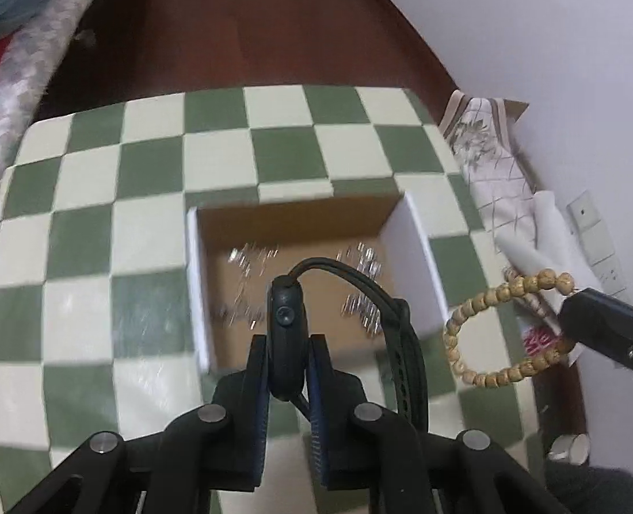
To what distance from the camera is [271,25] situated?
47.87 inches

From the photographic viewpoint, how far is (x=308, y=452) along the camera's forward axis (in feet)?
0.861

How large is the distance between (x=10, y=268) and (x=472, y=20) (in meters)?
1.363

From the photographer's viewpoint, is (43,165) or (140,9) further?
(140,9)

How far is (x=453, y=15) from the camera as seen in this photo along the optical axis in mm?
1005

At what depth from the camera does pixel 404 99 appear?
458 mm

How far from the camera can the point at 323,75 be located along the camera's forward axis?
112.1cm

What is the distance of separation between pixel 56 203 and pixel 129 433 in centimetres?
25.2

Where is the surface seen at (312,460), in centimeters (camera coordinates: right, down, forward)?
(0.0, 17.0, 26.0)

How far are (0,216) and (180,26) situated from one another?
1253 mm

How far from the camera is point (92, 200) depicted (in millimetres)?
312

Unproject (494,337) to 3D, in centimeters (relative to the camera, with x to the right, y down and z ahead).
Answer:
(19.1, 8.5, 33.6)

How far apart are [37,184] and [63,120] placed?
104mm

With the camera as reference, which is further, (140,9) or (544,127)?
(140,9)

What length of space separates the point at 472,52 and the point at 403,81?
0.301 m

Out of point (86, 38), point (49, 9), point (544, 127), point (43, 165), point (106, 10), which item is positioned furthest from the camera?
point (106, 10)

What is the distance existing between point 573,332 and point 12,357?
0.415 meters

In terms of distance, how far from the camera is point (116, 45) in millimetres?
1043

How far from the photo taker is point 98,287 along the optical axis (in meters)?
0.280

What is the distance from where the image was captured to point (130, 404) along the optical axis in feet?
0.813

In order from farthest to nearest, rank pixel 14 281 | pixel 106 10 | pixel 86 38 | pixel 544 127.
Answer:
pixel 106 10 > pixel 86 38 > pixel 544 127 > pixel 14 281

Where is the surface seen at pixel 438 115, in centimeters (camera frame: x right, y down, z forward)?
(44.9, -50.3, 114.7)

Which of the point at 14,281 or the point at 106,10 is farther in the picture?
the point at 106,10
